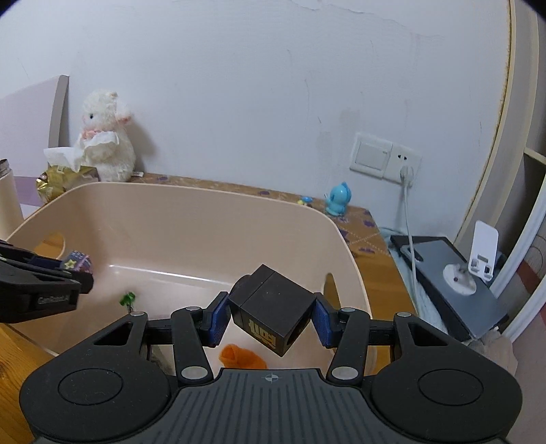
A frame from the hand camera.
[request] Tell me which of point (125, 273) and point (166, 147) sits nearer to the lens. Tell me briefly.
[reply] Between point (166, 147) and point (125, 273), the nearer to the camera turns out to be point (125, 273).
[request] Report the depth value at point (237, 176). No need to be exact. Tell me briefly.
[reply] Point (237, 176) has a depth from the camera of 58cm.
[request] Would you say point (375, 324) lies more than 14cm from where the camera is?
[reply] no
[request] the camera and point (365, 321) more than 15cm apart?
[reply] no
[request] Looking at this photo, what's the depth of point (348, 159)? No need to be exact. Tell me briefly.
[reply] The z-distance from the camera to point (348, 159) is 54cm.
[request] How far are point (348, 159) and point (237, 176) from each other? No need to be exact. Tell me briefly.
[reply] The estimated distance from point (237, 176) to point (348, 159) is 26cm.
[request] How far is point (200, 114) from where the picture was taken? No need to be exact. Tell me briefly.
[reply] Point (200, 114) lies at roughly 51cm from the camera.
